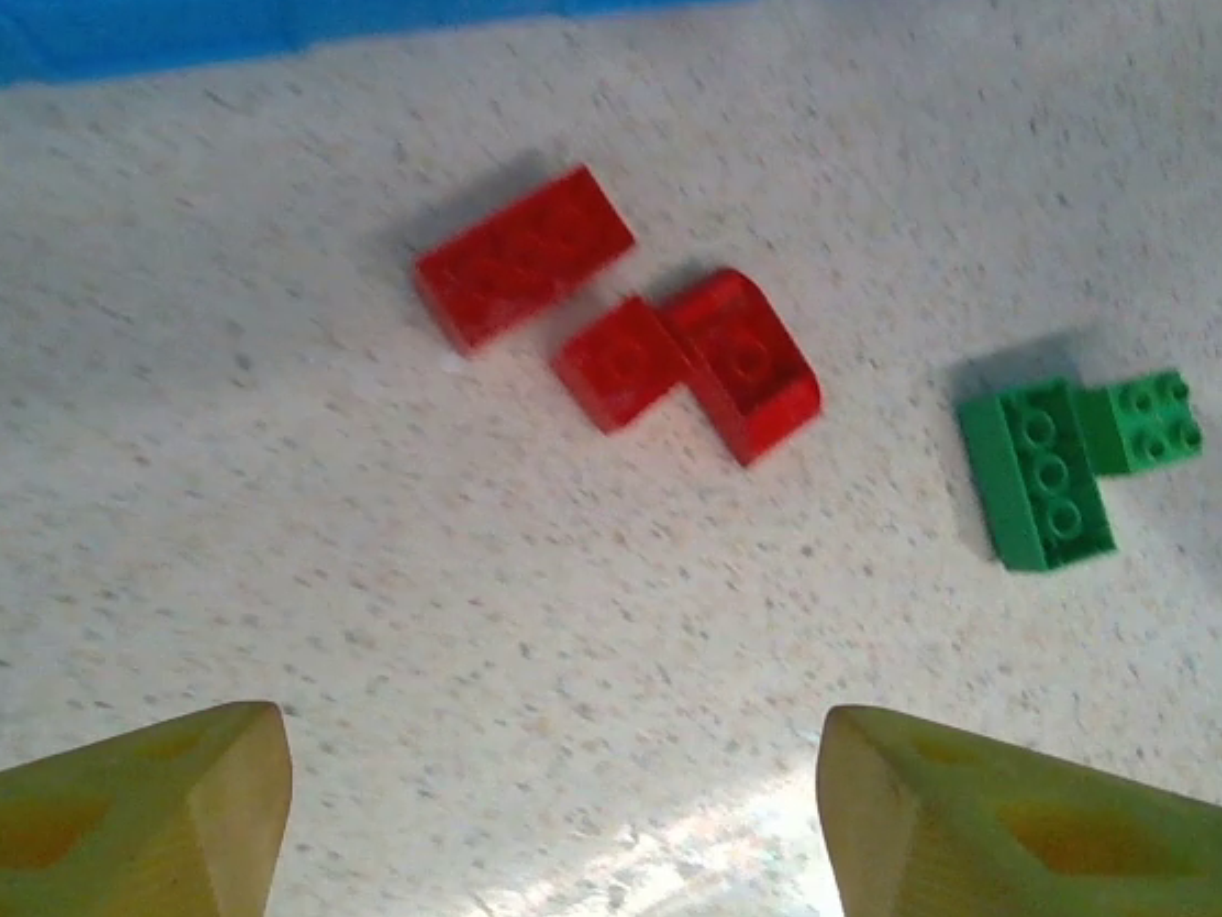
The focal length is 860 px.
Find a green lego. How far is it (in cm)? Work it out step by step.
Location: (1045, 509)
Opposite edges: (1011, 389), (1059, 565)
Size in pixels = √((1059 - 1011)² + (565 - 389)²) = 182 px
Actual size ≈ 6.3 cm
Depth = focal length × actual size / size in pixels = 860 × 6.3 / 182 = 29.8 cm
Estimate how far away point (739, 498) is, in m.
0.292
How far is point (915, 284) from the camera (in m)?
0.318
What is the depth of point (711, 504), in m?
0.290
